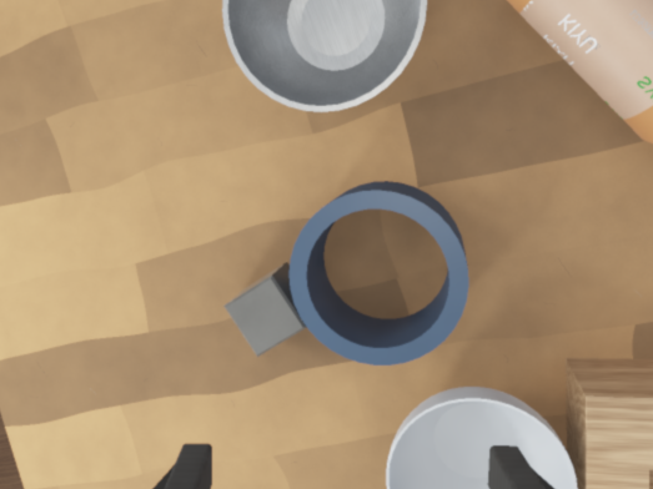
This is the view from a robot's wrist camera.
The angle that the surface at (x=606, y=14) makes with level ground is 14 deg.
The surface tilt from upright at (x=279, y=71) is 32 deg.
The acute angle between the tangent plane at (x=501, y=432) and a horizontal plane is 0 deg.
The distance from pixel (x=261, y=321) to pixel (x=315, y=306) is 0.038 metres.
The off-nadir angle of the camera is 16 deg.
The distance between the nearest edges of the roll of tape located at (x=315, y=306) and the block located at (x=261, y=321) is 0.006 metres.
